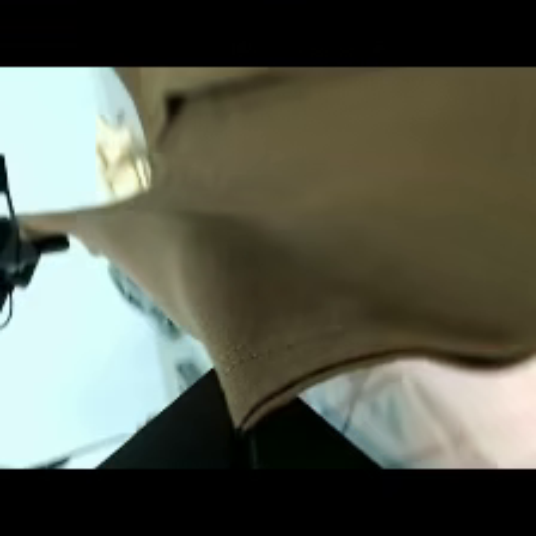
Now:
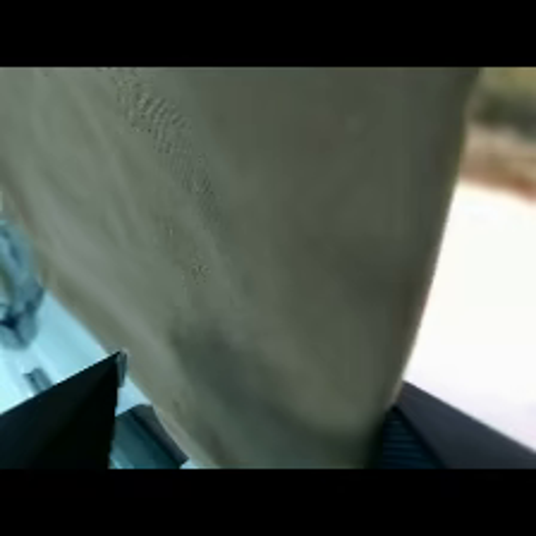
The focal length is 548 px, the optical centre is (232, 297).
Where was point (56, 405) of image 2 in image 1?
on the gripper
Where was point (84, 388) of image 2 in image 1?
on the gripper
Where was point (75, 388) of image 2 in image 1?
on the gripper
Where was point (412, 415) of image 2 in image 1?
on the gripper
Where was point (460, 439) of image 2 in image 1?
on the gripper
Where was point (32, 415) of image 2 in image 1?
on the gripper
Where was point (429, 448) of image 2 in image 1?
on the gripper
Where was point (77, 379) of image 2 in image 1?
on the gripper
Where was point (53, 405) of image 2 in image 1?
on the gripper
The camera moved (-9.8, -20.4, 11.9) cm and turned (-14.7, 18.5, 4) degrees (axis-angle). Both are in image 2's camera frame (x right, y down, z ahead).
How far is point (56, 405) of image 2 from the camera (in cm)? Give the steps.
Same point in image 1: it moves with the camera, so can't triangulate
Depth ≈ 15.0 cm
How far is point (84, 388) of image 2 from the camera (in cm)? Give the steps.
Same point in image 1: it moves with the camera, so can't triangulate
Depth ≈ 16.3 cm
